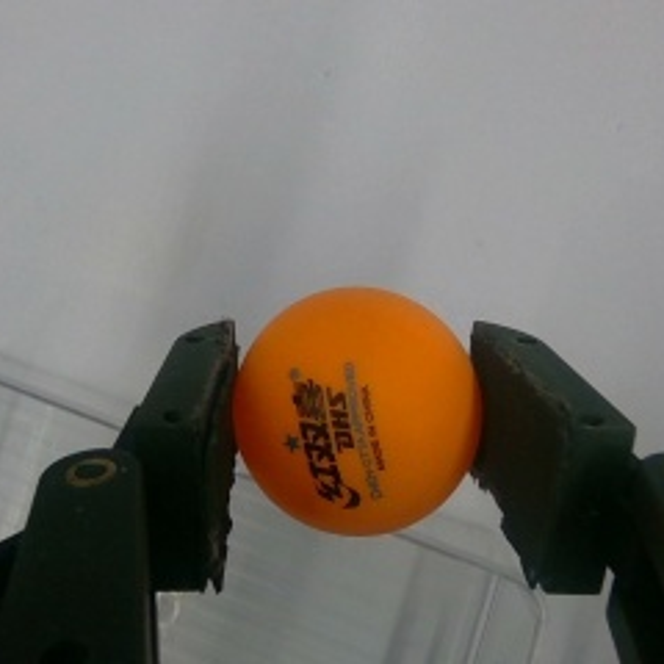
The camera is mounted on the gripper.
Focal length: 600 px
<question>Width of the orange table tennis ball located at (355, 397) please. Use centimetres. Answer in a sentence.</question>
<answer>For the orange table tennis ball located at (355, 397), the width is 3.4cm.</answer>
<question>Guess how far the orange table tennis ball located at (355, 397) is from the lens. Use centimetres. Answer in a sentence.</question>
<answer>The camera sees the orange table tennis ball located at (355, 397) at a depth of 7.5cm.</answer>
